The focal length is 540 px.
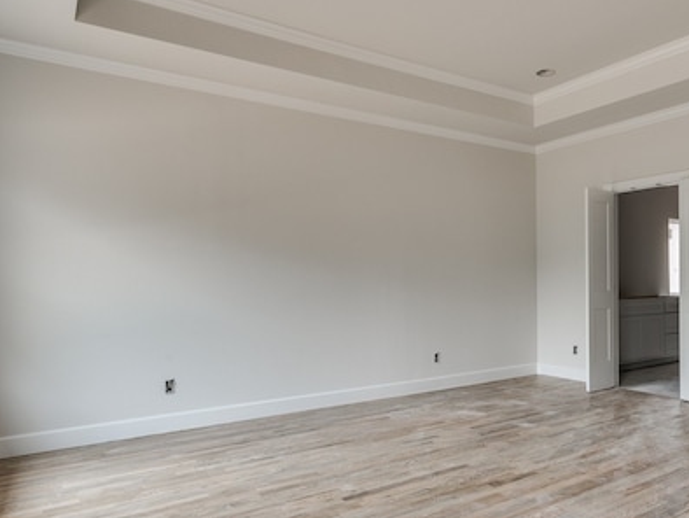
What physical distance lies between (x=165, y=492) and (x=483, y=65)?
4.11m

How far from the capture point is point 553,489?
2.85m

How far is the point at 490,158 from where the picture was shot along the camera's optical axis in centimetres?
611

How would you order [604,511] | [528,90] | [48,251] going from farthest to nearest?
1. [528,90]
2. [48,251]
3. [604,511]

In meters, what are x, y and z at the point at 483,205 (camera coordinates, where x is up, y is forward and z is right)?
(0.60, 6.03, 1.59)

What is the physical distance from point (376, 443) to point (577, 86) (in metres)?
3.81

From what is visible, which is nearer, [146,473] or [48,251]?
[146,473]

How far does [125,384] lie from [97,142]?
180 centimetres

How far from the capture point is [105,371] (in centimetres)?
428

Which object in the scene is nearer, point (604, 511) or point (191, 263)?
point (604, 511)

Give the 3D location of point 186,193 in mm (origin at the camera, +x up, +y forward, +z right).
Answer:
(510, 4591, -1229)

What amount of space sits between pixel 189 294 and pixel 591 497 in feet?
10.8

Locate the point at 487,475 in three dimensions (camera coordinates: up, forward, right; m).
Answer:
(-1.31, 3.14, 0.87)

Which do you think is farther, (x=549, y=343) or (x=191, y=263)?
(x=549, y=343)

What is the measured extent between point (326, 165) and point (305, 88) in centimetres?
74

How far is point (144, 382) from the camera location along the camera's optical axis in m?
4.38

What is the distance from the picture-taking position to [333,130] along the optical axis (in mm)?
5235

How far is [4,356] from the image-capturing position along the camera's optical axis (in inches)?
158

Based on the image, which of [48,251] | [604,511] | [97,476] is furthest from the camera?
[48,251]

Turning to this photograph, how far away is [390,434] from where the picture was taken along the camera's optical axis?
4081 millimetres

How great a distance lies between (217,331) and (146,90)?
76.8 inches

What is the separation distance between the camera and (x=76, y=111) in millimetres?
4291

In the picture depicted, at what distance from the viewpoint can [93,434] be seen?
4203 millimetres
